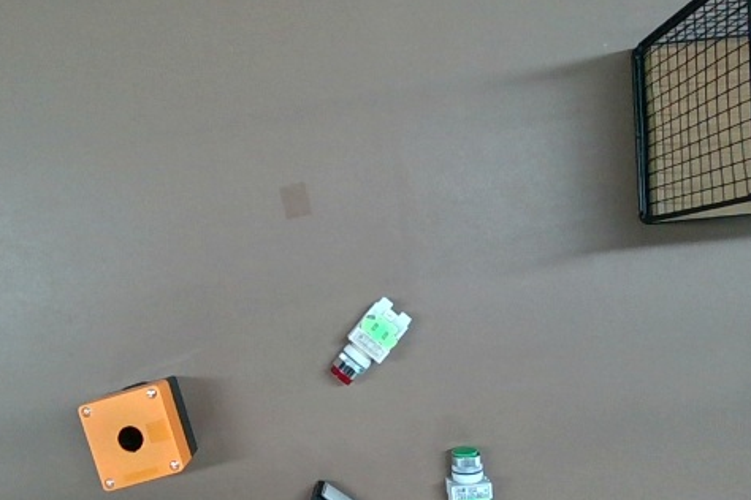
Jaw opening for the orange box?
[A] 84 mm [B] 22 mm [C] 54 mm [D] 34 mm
A
